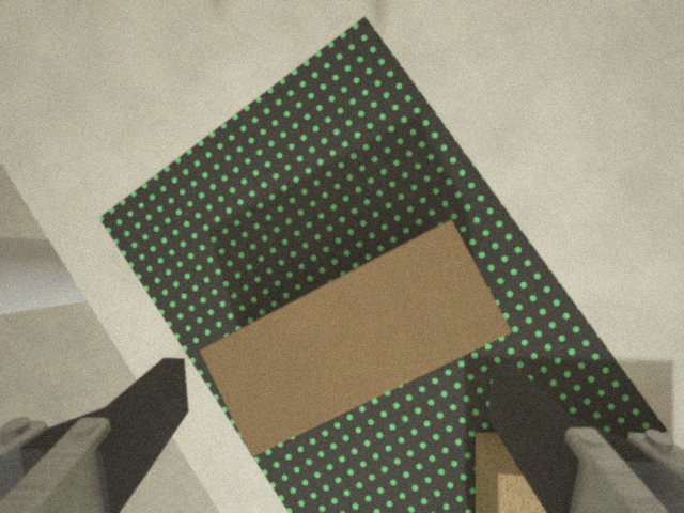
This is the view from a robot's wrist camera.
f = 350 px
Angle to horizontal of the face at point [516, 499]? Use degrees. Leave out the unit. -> 0
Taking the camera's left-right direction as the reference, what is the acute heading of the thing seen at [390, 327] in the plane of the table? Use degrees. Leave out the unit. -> 28
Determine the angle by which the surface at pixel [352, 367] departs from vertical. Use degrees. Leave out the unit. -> 90
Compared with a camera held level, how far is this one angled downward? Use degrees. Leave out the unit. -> 84
